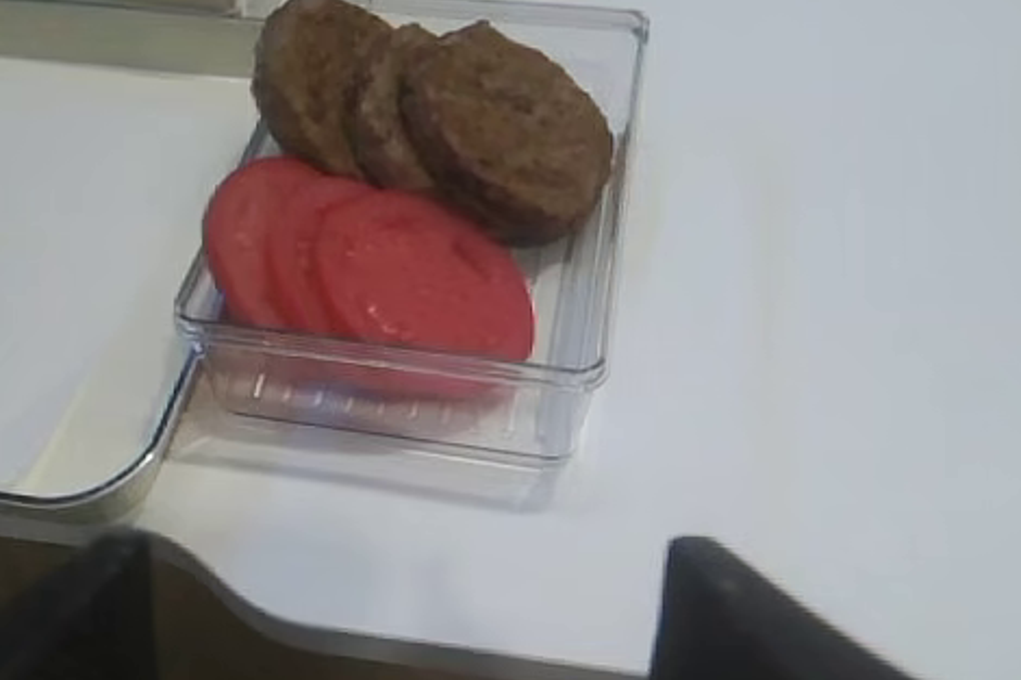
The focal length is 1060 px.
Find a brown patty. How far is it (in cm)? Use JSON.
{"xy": [513, 140], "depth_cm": 39.1}
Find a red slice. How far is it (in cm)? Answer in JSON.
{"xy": [246, 205], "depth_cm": 34.9}
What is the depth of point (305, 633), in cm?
31.4
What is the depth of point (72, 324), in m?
0.387
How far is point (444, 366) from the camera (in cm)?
31.2
